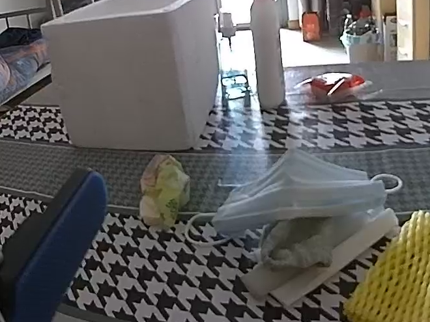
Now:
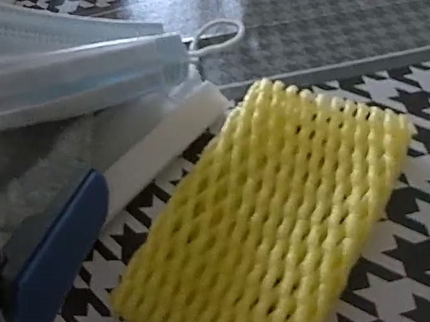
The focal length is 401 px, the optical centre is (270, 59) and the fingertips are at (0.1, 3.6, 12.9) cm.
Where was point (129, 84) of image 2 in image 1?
[358, 205]
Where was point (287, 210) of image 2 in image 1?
out of view
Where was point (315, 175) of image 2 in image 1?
out of view
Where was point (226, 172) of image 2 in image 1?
[404, 252]
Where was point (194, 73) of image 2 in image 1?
[382, 204]
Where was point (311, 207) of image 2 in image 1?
out of view
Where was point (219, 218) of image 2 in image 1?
[402, 272]
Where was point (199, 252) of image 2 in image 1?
[393, 285]
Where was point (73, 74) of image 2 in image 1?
[336, 195]
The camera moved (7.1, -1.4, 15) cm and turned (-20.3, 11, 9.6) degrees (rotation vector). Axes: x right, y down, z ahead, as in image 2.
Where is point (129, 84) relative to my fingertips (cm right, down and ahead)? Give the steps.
Match in image 1: (358, 205)
Lens distortion: too large to triangulate
Depth by eye: about 14.6 cm
Right of the camera: about -5.4 cm
Down from the camera: about 1.0 cm
Offset = (right, down, depth) - fingertips = (-5.4, 1.0, 14.6) - (0.1, 3.6, 12.9) = (-5.5, -2.6, 1.7) cm
Would the fingertips close on that exact spot? no
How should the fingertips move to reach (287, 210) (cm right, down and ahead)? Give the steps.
Match in image 1: out of view, so can't triangulate
Depth by eye: about 12.3 cm
Right of the camera: about 0.5 cm
Down from the camera: about 4.9 cm
Offset = (right, down, depth) - fingertips = (0.5, 4.9, 12.3) - (0.1, 3.6, 12.9) = (0.4, 1.3, -0.6) cm
Would the fingertips close on that exact spot? maybe
